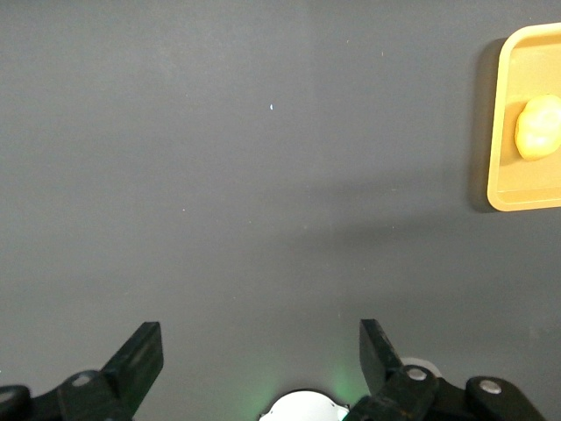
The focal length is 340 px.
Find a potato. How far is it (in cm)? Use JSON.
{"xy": [538, 129], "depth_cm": 47.8}
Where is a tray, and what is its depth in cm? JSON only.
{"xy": [514, 189], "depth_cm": 54.9}
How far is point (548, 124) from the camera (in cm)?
47.6
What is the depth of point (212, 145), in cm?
53.2
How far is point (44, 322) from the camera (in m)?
0.63
